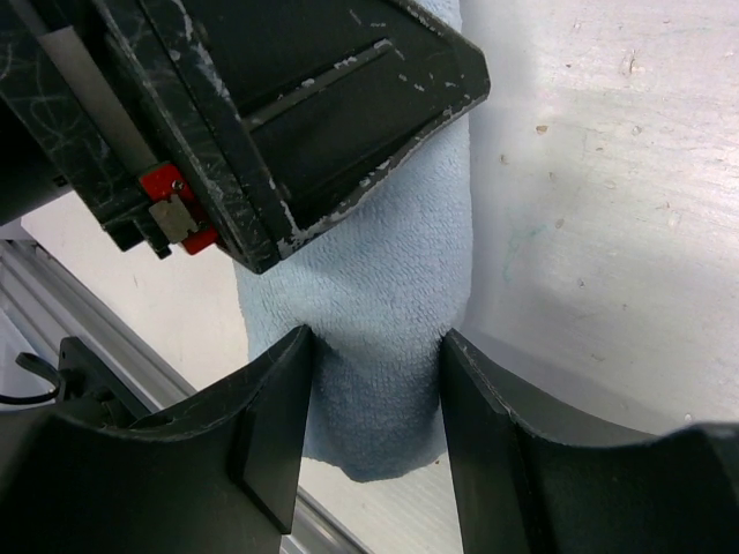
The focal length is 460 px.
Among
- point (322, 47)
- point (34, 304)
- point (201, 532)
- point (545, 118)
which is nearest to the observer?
point (201, 532)

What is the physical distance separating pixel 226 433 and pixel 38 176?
0.245ft

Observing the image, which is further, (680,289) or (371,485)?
(371,485)

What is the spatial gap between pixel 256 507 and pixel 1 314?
563 millimetres

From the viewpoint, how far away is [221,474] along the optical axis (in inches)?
2.52

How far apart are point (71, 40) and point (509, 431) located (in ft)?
0.339

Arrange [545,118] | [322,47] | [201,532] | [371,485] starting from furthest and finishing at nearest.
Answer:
[371,485] → [545,118] → [322,47] → [201,532]

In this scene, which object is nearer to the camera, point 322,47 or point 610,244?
point 322,47

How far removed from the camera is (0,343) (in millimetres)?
505

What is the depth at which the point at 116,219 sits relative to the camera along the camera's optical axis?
9.2 centimetres

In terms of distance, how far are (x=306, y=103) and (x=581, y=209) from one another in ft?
0.308

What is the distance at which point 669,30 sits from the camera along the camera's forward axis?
4.97 inches

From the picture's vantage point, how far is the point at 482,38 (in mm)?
158

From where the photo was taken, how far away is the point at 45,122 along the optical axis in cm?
8.3

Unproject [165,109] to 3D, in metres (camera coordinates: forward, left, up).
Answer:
(0.068, 0.032, 0.027)

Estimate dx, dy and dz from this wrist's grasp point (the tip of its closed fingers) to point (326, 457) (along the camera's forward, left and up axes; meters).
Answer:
(0.001, 0.016, -0.040)

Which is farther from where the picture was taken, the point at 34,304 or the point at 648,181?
the point at 34,304

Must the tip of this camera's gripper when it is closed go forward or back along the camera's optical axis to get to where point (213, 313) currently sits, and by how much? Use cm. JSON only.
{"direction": "forward", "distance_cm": 11.5}

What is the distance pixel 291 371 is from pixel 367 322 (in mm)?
28

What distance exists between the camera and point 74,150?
0.086 metres

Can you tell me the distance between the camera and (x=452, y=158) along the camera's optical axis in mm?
133

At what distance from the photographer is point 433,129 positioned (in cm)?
11.5

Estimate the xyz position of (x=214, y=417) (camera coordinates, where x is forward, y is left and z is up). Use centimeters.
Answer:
(7.7, 2.8, -2.3)

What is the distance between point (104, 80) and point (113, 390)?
28.9cm

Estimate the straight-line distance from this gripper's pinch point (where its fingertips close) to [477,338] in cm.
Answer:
4.1

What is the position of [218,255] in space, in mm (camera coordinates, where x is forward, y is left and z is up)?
(257, 91, 16)

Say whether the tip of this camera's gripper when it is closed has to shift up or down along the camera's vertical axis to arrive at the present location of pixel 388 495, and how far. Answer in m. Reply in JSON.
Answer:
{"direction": "down", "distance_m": 0.073}
